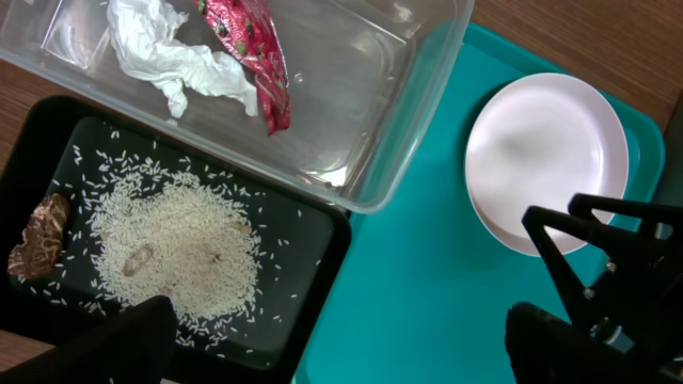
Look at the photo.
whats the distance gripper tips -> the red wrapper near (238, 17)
Looks like 271 mm.
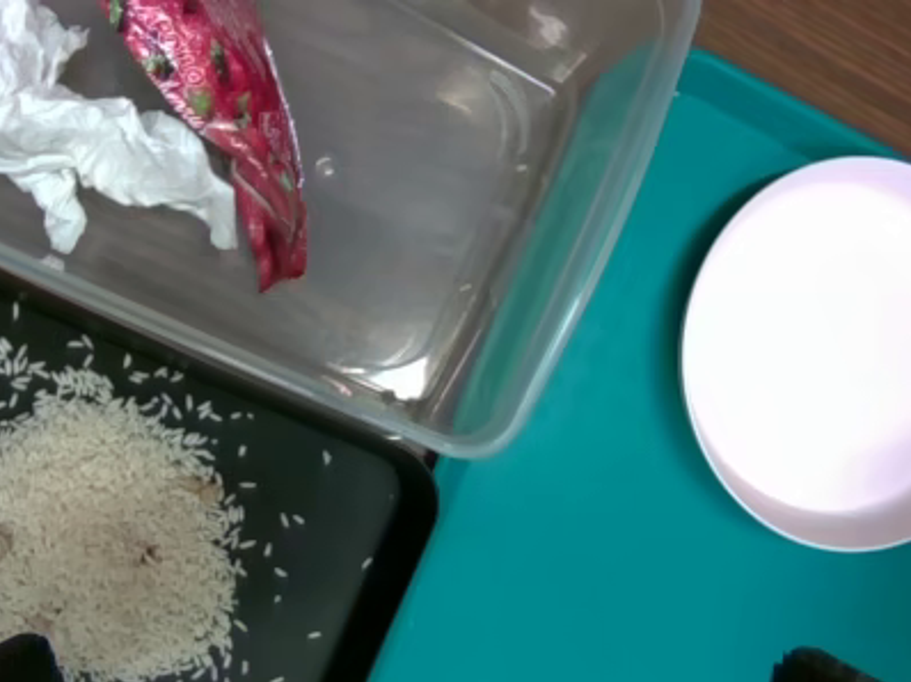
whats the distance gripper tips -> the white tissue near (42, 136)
Looks like 261 mm.
